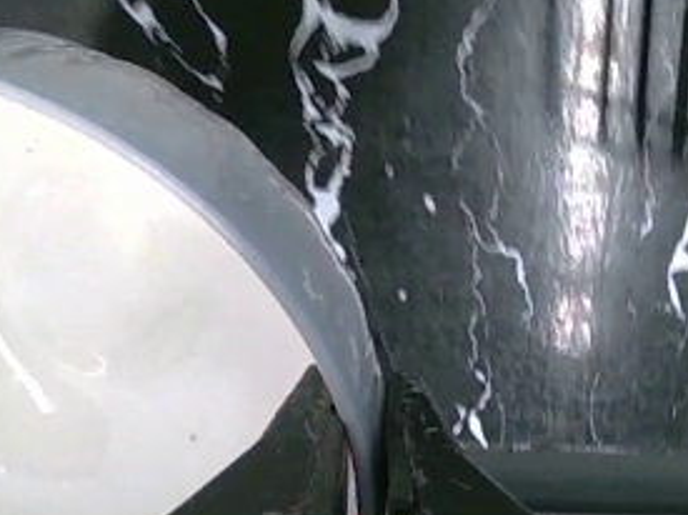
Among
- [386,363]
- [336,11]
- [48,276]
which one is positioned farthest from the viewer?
[386,363]

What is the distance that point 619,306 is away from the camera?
28.8 cm

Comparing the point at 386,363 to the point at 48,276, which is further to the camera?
the point at 386,363

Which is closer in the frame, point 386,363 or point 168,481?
point 168,481

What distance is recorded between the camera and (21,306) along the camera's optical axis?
0.170 m

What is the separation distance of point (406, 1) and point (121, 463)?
0.476ft

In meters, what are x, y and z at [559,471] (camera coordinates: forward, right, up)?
(0.314, 0.070, -0.070)

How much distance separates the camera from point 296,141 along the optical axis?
0.904ft

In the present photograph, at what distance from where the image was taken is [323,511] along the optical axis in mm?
93

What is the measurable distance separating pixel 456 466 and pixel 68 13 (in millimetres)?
205

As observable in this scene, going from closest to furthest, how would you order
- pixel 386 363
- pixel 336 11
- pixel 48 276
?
1. pixel 48 276
2. pixel 336 11
3. pixel 386 363

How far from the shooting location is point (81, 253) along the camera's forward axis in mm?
163

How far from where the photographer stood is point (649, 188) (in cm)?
27.3

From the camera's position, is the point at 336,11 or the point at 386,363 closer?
the point at 336,11

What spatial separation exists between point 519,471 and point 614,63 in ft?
0.439

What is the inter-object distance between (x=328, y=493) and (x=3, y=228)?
0.088 meters

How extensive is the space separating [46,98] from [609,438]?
238 mm

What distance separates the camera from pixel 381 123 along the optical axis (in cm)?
27.2

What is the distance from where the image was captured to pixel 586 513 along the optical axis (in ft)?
1.050

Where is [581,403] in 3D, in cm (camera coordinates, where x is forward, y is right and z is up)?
(30.1, 7.4, -4.6)

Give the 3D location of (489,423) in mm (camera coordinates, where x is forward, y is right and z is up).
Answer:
(306, 46, -53)

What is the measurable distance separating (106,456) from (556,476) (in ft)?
0.594

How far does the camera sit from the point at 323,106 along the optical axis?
27.1 cm
